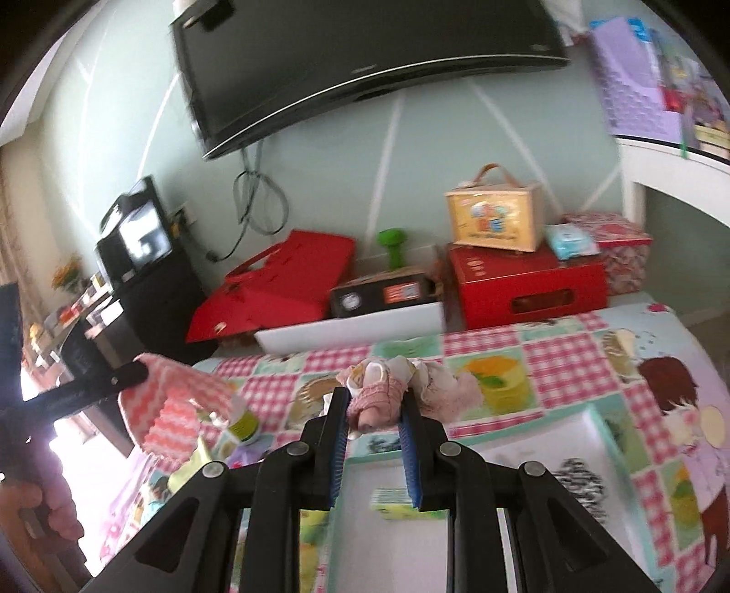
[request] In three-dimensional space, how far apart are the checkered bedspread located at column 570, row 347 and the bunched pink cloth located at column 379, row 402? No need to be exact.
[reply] The distance is about 38 centimeters.
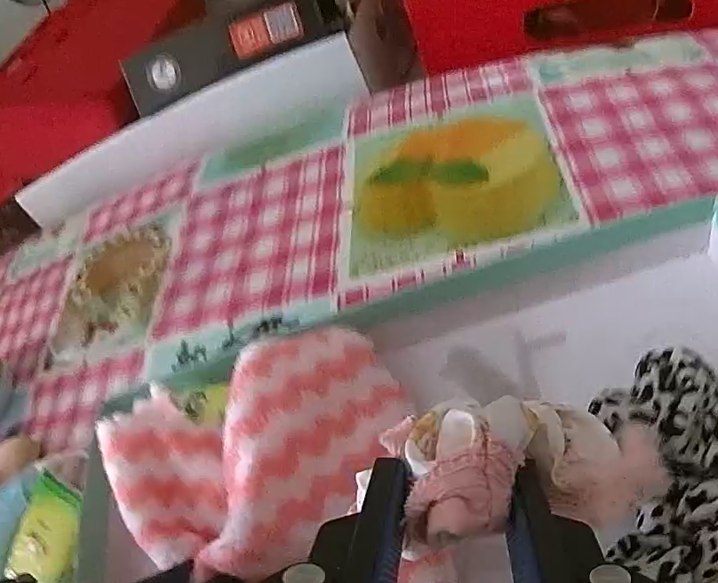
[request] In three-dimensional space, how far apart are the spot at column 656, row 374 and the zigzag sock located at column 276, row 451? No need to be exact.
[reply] The distance is about 12 centimeters.
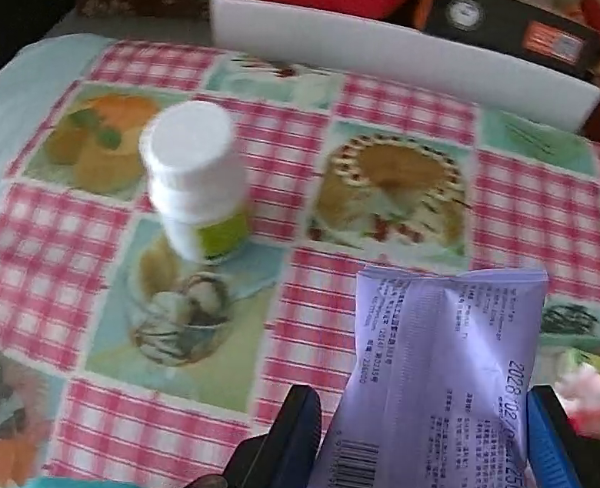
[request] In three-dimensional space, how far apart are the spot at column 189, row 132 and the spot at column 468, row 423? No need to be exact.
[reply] The distance is about 20 centimeters.
